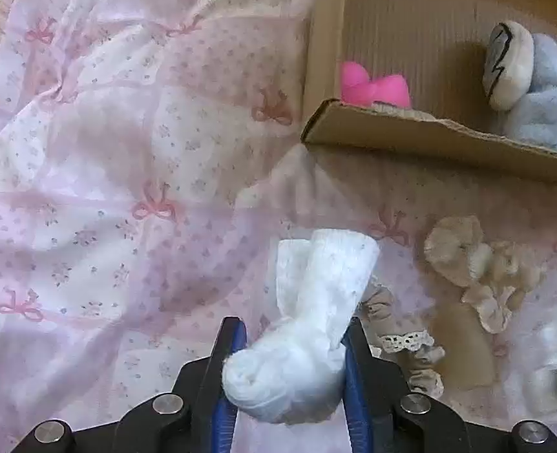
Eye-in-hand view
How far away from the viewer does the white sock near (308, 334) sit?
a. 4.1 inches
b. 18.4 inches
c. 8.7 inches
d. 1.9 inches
a
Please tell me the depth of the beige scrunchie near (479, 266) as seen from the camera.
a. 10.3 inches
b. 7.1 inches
b
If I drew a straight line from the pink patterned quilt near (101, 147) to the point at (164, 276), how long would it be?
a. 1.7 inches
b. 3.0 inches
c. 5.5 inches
b
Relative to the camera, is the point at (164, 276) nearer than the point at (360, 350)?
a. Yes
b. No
b
